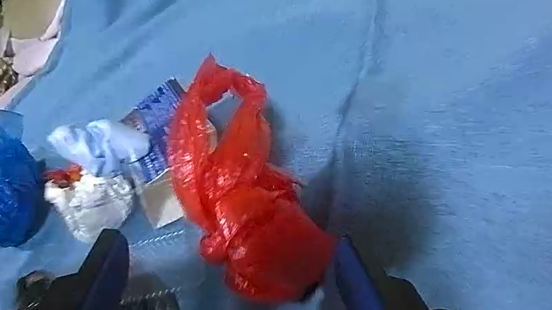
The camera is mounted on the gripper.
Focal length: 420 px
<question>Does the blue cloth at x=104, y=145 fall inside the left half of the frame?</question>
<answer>yes</answer>
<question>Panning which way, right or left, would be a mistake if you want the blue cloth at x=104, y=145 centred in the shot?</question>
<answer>right</answer>
